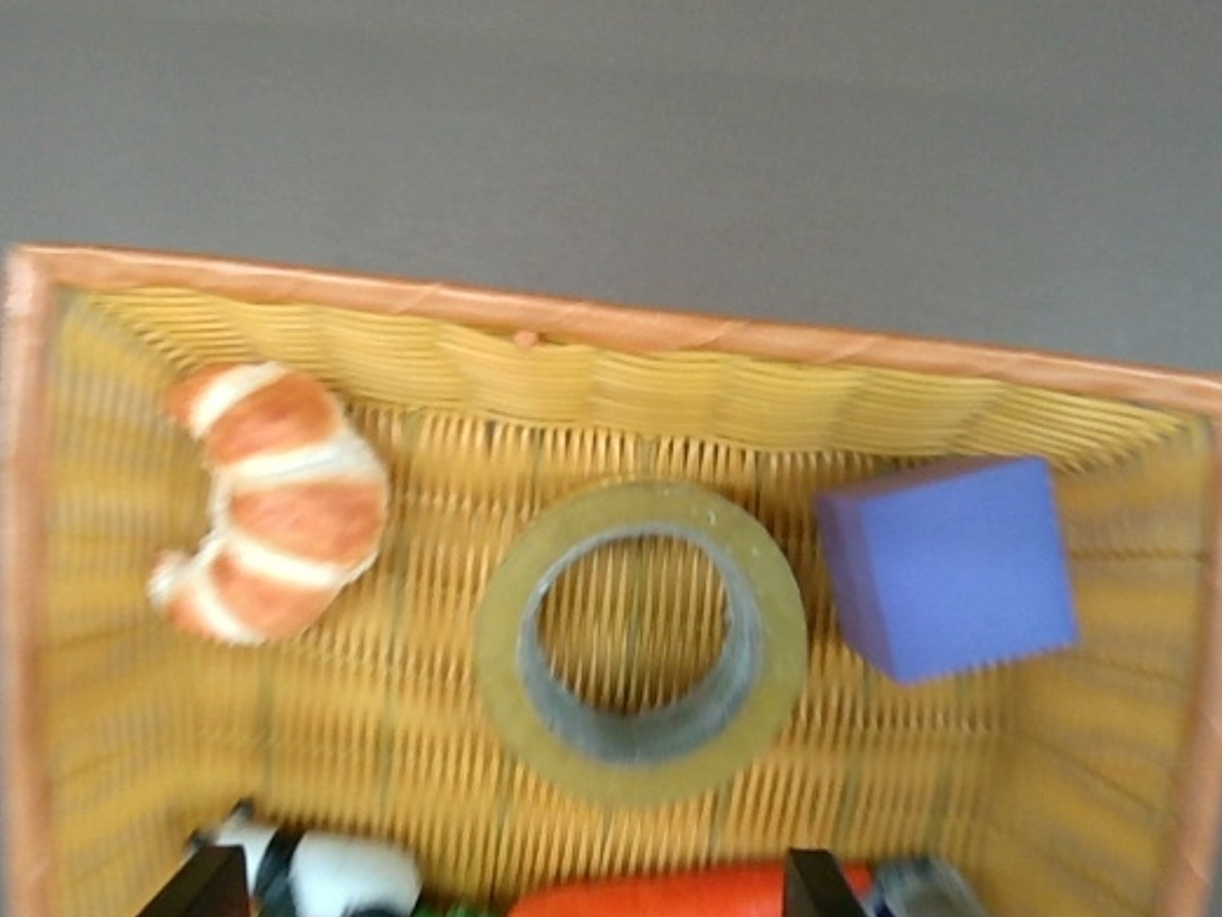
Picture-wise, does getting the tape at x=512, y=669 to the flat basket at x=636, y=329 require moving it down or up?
up

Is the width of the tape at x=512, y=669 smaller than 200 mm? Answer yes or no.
yes

